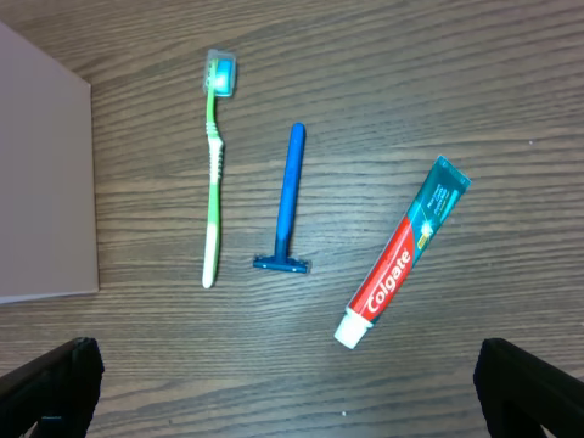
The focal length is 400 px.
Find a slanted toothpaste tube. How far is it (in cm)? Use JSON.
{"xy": [447, 183], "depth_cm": 27.6}
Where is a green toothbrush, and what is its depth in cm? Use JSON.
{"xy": [219, 67], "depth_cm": 32.1}
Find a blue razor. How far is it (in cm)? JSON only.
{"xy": [276, 262], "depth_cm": 29.1}
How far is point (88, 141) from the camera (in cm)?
33.8
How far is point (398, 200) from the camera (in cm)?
29.1
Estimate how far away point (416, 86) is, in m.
0.301
